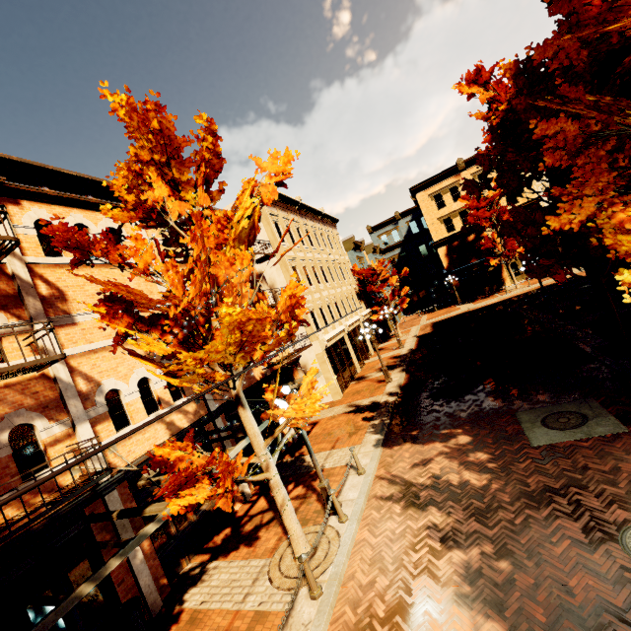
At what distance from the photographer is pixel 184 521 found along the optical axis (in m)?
9.41

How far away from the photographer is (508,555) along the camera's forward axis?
18.8ft

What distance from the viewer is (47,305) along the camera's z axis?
26.2 feet

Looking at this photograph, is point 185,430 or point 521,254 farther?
point 521,254

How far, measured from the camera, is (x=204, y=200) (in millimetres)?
6809

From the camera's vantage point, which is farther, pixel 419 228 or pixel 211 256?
pixel 419 228

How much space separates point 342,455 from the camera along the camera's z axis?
1171 centimetres

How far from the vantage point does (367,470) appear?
9984 mm

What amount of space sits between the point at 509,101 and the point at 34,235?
14.1 meters

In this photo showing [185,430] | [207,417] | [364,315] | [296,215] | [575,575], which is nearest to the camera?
[575,575]

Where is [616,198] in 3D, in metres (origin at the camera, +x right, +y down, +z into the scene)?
(5.10, -1.98, 5.34)

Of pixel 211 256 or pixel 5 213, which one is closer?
pixel 211 256

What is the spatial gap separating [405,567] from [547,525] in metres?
2.83

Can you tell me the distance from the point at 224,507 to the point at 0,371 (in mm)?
4787

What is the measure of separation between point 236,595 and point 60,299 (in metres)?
8.42

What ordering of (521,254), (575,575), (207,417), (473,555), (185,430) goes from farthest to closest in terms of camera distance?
(521,254), (207,417), (185,430), (473,555), (575,575)

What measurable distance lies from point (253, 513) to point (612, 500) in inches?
363

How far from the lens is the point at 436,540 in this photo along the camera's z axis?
21.7ft

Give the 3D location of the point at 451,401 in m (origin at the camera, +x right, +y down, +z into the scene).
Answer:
(5.52, 3.51, 12.84)

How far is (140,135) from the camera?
20.5 ft

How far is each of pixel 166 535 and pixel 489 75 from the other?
1680 centimetres

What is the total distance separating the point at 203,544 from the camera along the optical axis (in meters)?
9.52

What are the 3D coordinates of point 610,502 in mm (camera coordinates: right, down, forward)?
(5564, 3521, 5945)
